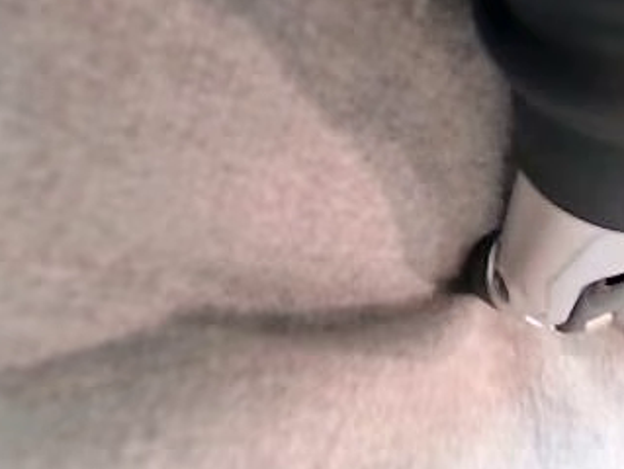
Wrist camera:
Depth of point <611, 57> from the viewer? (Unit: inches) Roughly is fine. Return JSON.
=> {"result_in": 2}
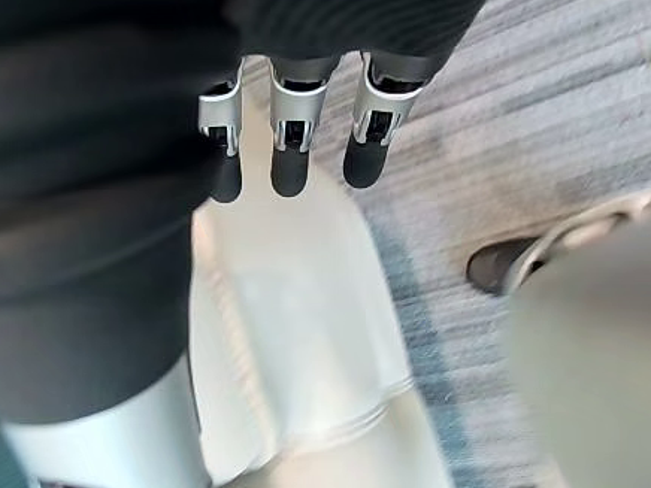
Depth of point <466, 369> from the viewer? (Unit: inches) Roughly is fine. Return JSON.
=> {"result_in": 22}
